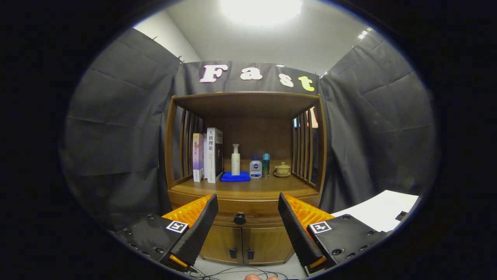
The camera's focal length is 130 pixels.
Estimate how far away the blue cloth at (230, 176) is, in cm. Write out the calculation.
Real span ≈ 12.5 cm
Edges: (221, 177), (249, 176)
Span in pixels = √((249 - 221)² + (177 - 176)²) = 28 px
Distance from the camera = focal length · real span / span in pixels = 130 · 12.5 / 28 = 58.0 cm
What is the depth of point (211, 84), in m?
1.319
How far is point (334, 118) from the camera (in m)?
1.111
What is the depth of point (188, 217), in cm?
7.8
